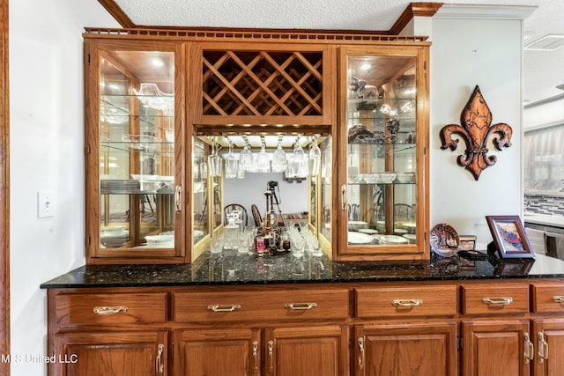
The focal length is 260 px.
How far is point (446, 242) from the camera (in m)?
1.70
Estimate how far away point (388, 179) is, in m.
1.72
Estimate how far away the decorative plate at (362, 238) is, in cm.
165.3
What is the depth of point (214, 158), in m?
1.88
